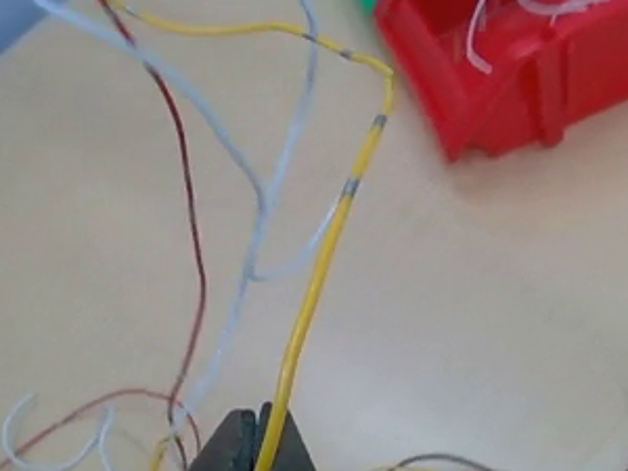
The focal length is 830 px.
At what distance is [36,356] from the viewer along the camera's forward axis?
462 millimetres

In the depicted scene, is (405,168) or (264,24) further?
(264,24)

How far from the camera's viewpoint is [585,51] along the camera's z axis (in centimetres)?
39.8

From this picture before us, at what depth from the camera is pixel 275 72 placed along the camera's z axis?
1.760 feet

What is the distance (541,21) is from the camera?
490 mm

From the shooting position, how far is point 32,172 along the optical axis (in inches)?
21.57

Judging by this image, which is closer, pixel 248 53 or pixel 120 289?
pixel 120 289

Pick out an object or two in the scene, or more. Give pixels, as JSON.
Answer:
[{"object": "thin yellow cable", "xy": [317, 283]}]

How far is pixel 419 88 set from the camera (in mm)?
452

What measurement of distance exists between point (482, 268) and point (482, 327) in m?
0.033

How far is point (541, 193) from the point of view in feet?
1.418

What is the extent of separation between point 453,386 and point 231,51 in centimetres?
28.5

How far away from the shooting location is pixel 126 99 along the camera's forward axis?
56.2cm

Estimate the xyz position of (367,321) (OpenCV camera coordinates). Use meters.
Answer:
(0.027, 0.044, 0.418)

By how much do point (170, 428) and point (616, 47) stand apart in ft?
0.938

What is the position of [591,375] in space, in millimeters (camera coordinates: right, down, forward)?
(125, 63, 371)

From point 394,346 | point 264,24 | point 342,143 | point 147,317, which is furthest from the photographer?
point 264,24

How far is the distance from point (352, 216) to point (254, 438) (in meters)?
0.337
